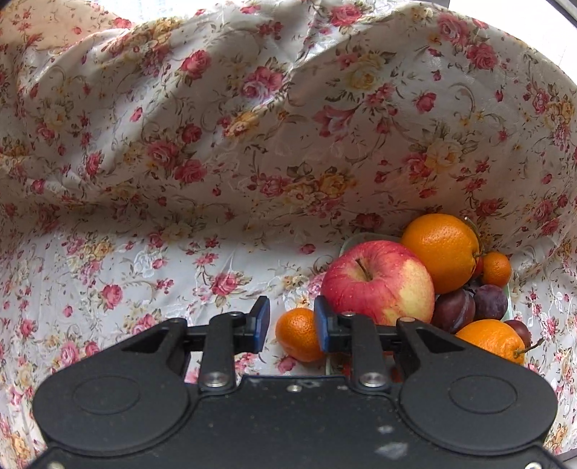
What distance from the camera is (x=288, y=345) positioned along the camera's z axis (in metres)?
0.170

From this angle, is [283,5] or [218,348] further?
[283,5]

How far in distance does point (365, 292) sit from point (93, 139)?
0.878 feet

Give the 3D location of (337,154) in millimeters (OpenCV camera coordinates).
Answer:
(30, -59, 186)

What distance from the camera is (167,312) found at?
20.0 centimetres

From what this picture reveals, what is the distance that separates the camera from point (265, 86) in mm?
161

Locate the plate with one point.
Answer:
(348, 242)

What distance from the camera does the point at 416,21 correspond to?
12.7 cm

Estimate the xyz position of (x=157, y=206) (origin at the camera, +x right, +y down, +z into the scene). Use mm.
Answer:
(-143, -32, 250)

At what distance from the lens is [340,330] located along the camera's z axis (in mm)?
95

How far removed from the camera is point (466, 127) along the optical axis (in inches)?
6.15

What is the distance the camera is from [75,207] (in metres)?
0.242

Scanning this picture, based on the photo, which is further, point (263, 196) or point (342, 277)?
point (263, 196)

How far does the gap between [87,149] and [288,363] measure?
0.268m

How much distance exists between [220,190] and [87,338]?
0.187 meters

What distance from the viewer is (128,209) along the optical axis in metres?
0.253

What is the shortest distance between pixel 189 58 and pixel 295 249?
0.182 metres

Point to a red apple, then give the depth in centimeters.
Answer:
[379, 283], 14.7 centimeters

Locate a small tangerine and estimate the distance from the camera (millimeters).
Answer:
[297, 333], 167 millimeters

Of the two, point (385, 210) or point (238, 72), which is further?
point (385, 210)
